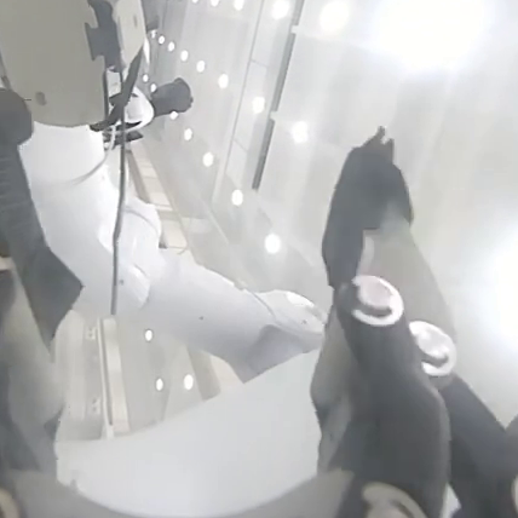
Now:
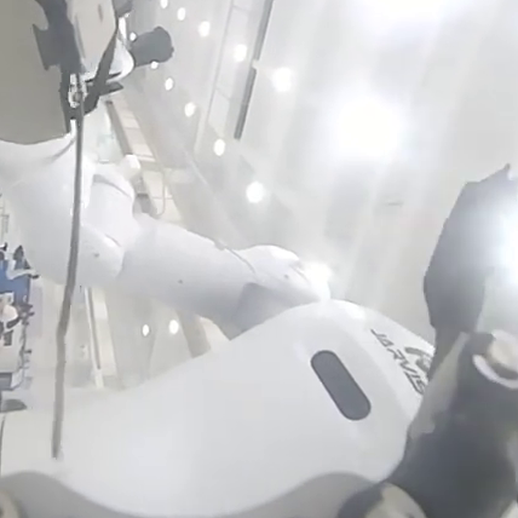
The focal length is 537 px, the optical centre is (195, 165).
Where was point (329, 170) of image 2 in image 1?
hidden
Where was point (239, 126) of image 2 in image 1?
[256, 177]
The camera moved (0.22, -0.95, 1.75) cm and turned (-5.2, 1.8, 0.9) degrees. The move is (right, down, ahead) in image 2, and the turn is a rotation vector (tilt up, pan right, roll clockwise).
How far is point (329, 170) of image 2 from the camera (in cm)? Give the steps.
Match in image 1: hidden, so can't triangulate
Depth by eye ~ 439.2 cm
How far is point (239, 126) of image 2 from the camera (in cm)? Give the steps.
Match in image 1: (256, 177)
Lens distortion: small
Corrected for the turn = (256, 177) rotated by (5.2, -1.8, -0.9) degrees = (239, 127)
Shift in y = 127 - 126 = 1 px, too small to triangulate
Depth by eye ~ 602.4 cm
